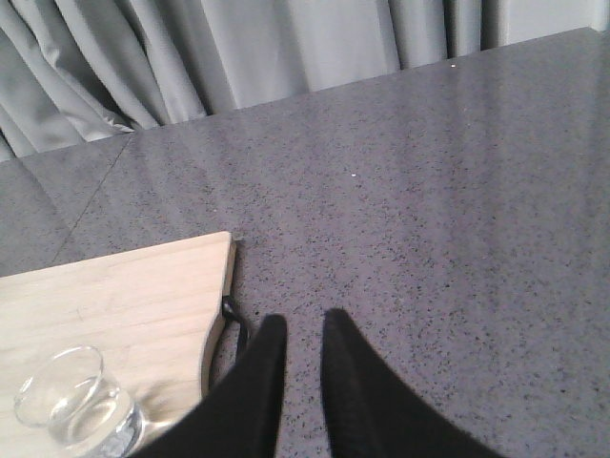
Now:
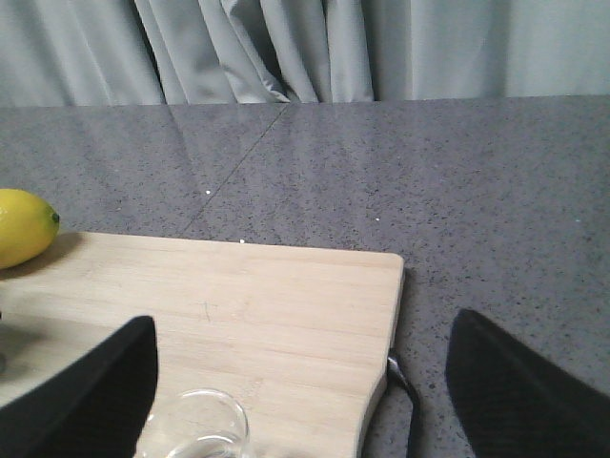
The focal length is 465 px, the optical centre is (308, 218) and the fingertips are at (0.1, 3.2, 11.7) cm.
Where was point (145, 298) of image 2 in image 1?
[25, 320]
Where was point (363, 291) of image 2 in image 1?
[202, 263]
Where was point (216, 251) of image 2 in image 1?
[81, 269]
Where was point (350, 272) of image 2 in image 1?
[191, 253]
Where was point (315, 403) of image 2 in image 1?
[169, 347]
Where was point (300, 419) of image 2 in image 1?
[159, 361]
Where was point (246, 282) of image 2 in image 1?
[109, 285]
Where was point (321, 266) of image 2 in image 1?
[169, 255]
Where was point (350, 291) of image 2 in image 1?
[192, 266]
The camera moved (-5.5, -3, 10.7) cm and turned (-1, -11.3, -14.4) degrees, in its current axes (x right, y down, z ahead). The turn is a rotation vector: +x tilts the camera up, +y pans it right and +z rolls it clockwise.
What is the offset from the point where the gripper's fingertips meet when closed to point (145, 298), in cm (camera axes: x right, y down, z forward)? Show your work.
Same point in image 1: (25, 320)
Lens distortion: small
With the camera's turn undone = (25, 320) rotated by (1, 11.3, 14.4) degrees = (125, 247)
Shift in y = 247 - 298 = -51 px
Pixels from centre = 247 - 218 = 29 px
Depth = (focal length · move down - pixels from centre · move ahead) / shift = (465 · (-3) - 29 · 10.7) / (-51) = (-1395 - 310.3) / (-51) = -1705.3 / (-51) = 33.4 cm
Right of the camera = (x - centre x) · depth / focal length = (145 - 308) · 33.4 / 465 = -11.7 cm
Down from the camera = (y - centre y) · depth / focal length = (298 - 218) · 33.4 / 465 = 5.7 cm
From the fingertips = (right, down, depth) - fingertips = (-11.7, 5.7, 33.4) - (0.1, 3.2, 11.7) = (-11.8, 2.5, 21.7) cm
Between the fingers? no
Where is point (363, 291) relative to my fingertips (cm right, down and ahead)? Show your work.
Same point in image 1: (202, 263)
Lens distortion: small
With the camera's turn undone = (202, 263) rotated by (1, 11.3, 14.4) degrees = (288, 238)
Shift in x = 288 - 363 = -75 px
Pixels from centre = 288 - 308 = -20 px
Depth = (focal length · move right - pixels from centre · move ahead) / shift = (465 · (-5.5) - (-20) · 10.7) / (-75) = (-2557.5 - (-214)) / (-75) = -2343.5 / (-75) = 31.2 cm
Right of the camera = (x - centre x) · depth / focal length = (363 - 308) · 31.2 / 465 = 3.7 cm
Down from the camera = (y - centre y) · depth / focal length = (291 - 218) · 31.2 / 465 = 4.9 cm
From the fingertips = (right, down, depth) - fingertips = (3.7, 4.9, 31.2) - (0.1, 3.2, 11.7) = (3.6, 1.7, 19.5) cm
Between the fingers? no
